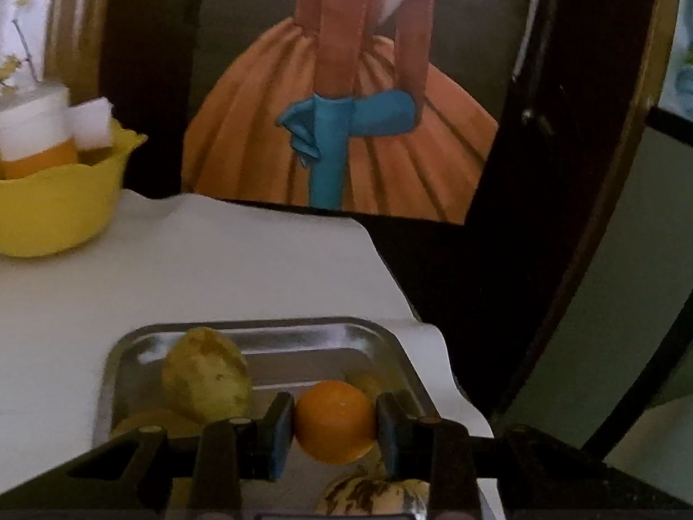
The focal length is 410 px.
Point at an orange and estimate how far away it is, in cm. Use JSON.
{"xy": [335, 418], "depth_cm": 13.7}
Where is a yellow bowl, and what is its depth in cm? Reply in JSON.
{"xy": [45, 212], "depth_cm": 28.1}
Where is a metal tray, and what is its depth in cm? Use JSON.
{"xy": [289, 355], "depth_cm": 28.8}
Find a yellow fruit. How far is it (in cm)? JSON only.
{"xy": [205, 378], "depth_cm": 20.1}
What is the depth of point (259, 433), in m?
0.111
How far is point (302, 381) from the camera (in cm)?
27.1
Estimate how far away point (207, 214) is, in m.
0.458
